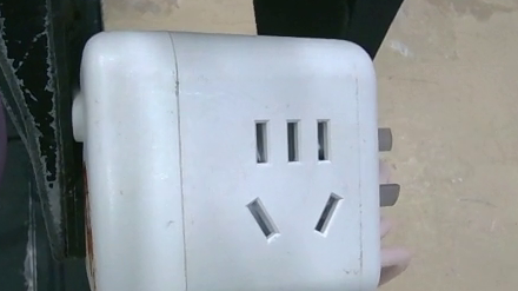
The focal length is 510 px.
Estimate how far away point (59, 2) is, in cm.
9.4
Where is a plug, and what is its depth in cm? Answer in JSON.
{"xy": [226, 119], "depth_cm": 9.3}
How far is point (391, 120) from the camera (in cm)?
41.0
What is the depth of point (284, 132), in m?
0.097
